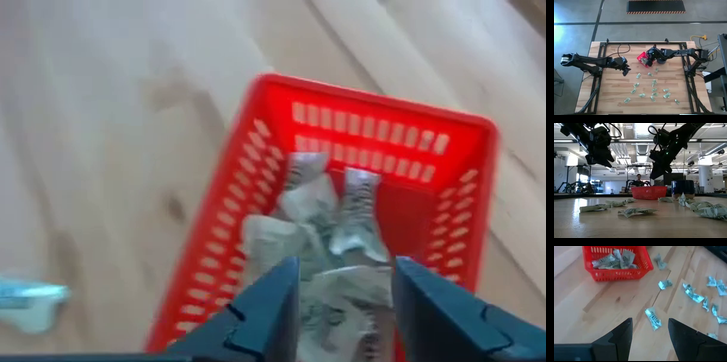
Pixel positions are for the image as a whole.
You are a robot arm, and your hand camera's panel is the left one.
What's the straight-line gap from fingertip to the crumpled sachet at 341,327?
about 0.069 meters

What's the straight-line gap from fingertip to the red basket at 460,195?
about 0.095 meters

